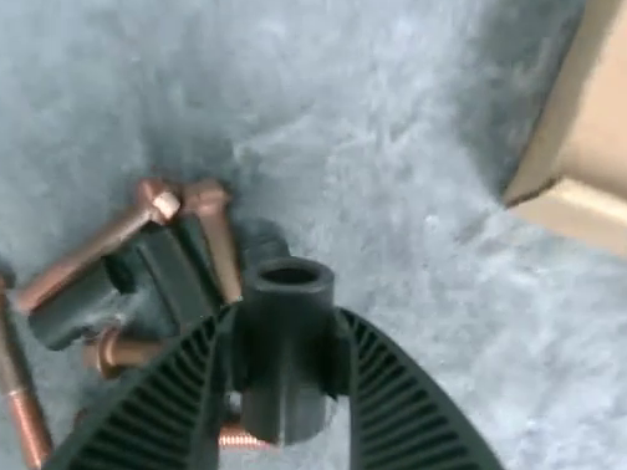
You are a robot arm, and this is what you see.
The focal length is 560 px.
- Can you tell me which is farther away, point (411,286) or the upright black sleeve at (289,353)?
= point (411,286)
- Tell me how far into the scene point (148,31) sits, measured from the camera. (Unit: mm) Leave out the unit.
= 206
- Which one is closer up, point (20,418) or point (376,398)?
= point (376,398)
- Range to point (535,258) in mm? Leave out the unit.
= 186
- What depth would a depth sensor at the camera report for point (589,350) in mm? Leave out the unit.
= 183
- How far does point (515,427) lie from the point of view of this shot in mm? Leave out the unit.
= 185
